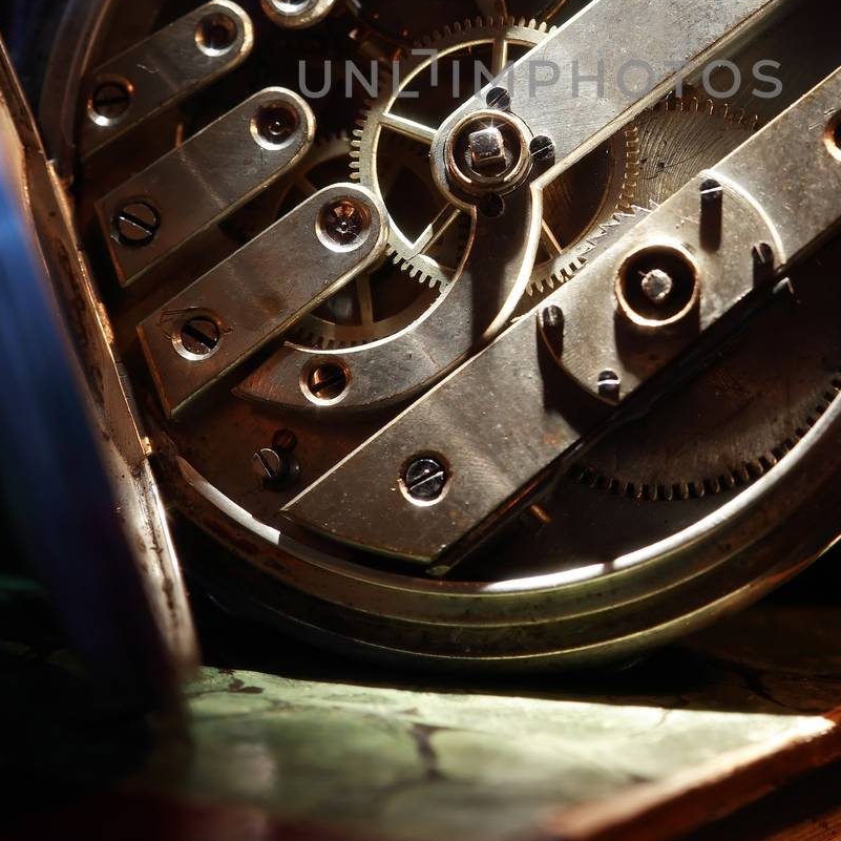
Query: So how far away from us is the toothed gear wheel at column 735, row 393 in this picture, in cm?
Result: 12.1 centimetres.
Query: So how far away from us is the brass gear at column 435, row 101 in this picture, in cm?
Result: 12.8 centimetres.
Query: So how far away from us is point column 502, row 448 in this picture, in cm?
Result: 12.0 centimetres.
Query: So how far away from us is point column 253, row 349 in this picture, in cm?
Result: 12.5 centimetres.
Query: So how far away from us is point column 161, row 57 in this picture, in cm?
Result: 12.9 centimetres.
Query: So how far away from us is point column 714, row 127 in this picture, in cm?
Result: 12.4 centimetres.
